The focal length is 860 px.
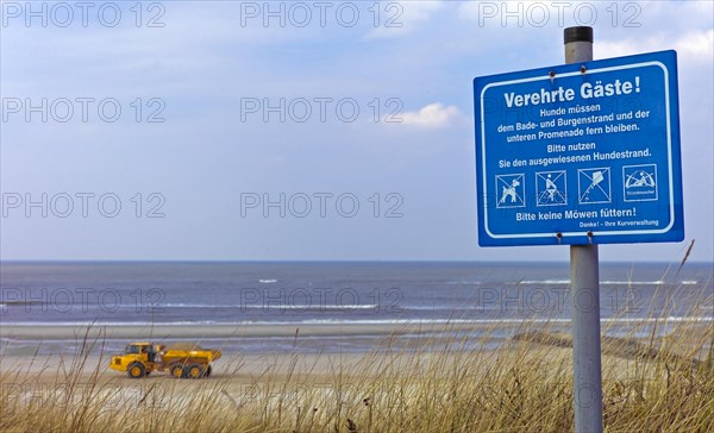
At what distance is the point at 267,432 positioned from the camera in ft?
14.9

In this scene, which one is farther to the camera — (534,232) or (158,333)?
(158,333)

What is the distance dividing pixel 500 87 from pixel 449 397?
197 cm

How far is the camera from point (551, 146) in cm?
340

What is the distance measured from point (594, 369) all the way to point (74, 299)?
56806 millimetres

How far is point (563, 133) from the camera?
3393mm

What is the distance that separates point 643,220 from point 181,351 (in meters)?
12.8

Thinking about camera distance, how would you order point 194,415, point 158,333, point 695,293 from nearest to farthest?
point 194,415
point 695,293
point 158,333

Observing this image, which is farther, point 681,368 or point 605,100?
point 681,368

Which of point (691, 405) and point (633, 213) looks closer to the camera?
point (633, 213)

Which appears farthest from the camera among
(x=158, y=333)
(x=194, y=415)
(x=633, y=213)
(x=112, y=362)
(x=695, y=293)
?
(x=158, y=333)

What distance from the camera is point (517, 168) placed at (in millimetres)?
3467

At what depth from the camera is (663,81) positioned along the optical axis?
3283 millimetres

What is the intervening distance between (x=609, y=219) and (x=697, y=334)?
2.66 metres

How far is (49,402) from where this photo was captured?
4816mm

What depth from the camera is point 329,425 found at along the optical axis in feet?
15.7

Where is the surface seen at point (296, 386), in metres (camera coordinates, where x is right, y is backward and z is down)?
(-0.35, -5.09, 1.00)

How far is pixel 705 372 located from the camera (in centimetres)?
509

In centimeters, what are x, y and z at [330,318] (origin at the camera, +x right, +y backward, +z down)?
(-108, -3481, 411)

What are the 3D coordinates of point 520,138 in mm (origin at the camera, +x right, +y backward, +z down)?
(661, -3482, -315)

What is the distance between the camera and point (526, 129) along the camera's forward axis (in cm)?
347

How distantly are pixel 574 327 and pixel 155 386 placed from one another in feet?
8.46

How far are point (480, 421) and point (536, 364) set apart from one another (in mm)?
716
